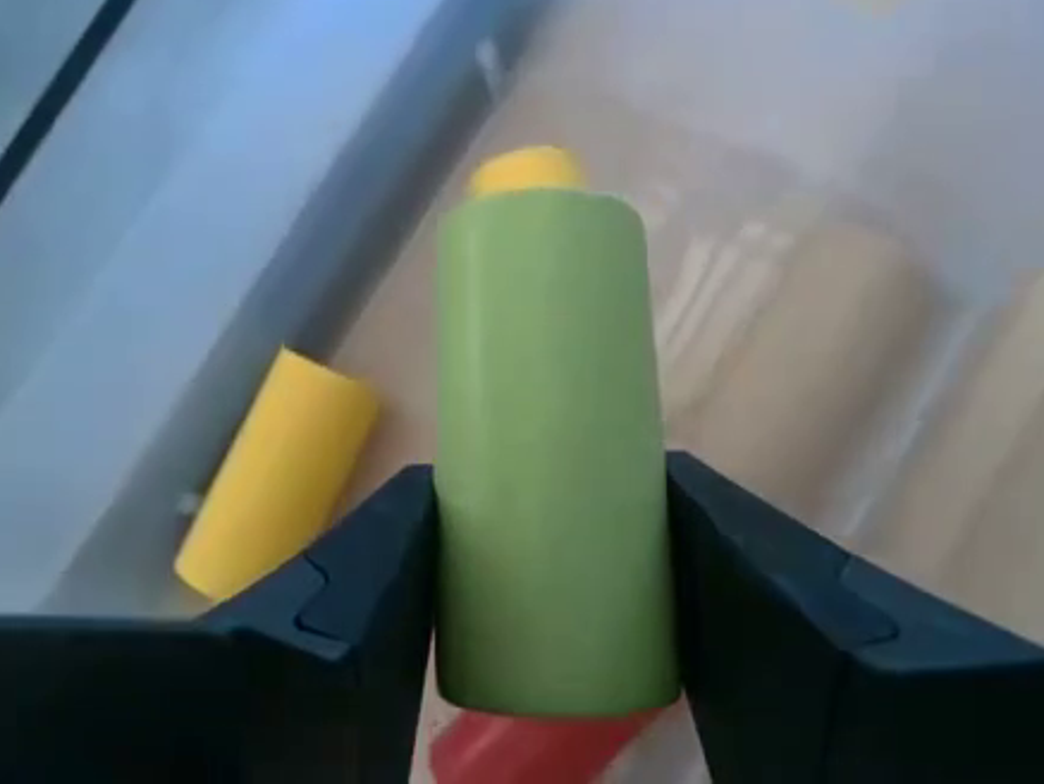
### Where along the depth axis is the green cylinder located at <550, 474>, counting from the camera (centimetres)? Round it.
Approx. 9cm

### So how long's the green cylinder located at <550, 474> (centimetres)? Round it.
Approx. 6cm

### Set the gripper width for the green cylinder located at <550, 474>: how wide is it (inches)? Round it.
Approx. 1in

